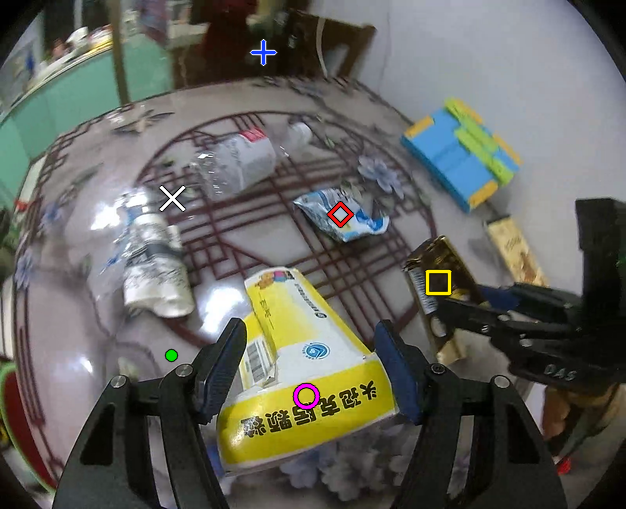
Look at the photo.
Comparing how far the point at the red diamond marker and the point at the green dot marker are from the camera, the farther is the point at the red diamond marker.
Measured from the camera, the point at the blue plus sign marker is eighty centimetres away.
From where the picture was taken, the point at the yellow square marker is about sixteen centimetres away.
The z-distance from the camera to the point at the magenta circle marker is eight centimetres.
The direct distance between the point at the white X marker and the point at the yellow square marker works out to thirty centimetres.
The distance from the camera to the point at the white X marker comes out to twenty-six centimetres.
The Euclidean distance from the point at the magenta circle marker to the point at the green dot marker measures seventeen centimetres.
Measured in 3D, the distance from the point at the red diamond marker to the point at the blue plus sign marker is one hundred seven centimetres.
